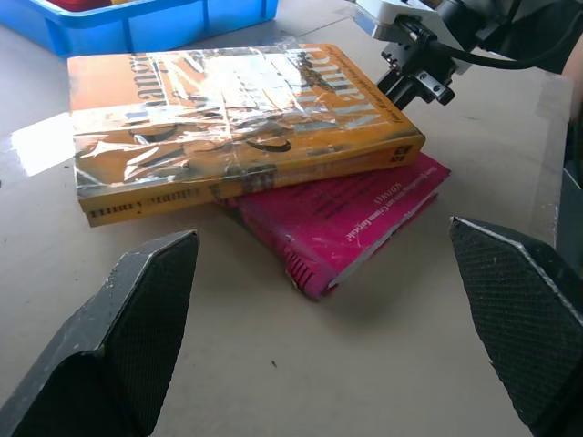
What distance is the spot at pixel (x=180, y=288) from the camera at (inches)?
About 3.3 in
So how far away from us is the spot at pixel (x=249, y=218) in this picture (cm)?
About 21.6 cm
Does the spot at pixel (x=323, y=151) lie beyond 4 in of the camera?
Yes
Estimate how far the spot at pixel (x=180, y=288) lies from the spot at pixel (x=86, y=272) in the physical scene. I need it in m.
About 0.139 m
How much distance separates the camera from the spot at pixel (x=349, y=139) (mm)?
About 230 mm
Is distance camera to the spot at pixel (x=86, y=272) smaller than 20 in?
Yes
